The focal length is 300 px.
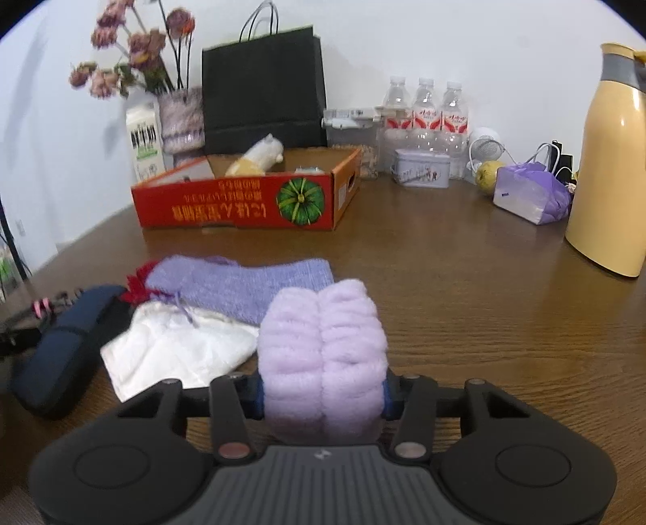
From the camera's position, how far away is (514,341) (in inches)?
7.24

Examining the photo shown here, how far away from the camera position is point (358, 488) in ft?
0.150

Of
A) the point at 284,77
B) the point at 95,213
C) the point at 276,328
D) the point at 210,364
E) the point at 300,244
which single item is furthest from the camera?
the point at 95,213

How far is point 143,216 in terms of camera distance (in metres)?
0.404

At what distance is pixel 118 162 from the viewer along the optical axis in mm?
709

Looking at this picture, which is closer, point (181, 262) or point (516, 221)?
point (181, 262)

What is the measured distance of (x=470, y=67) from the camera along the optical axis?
0.464 m

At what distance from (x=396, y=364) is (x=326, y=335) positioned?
0.084m

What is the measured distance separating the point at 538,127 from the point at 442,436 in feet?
2.449

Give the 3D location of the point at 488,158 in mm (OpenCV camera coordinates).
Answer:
(348, -282, 522)

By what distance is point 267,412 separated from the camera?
0.098 m

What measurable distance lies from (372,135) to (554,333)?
1.557ft

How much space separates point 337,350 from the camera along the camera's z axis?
0.342 feet

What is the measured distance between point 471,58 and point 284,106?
0.436 m

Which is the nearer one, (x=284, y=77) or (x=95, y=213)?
(x=284, y=77)

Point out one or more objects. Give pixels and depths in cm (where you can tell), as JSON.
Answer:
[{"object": "red flower", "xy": [137, 287], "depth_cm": 21.5}, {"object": "white drawstring pouch", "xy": [174, 347], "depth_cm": 16.6}, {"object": "purple bag", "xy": [533, 194], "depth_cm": 35.9}, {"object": "purple knit cloth", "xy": [250, 283], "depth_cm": 23.8}, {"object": "tin", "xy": [422, 168], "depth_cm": 50.3}, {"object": "tall yellow flask", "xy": [610, 170]}]

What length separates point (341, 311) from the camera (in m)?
0.119

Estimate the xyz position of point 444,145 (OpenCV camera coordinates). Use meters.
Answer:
(0.254, -0.309, 0.543)
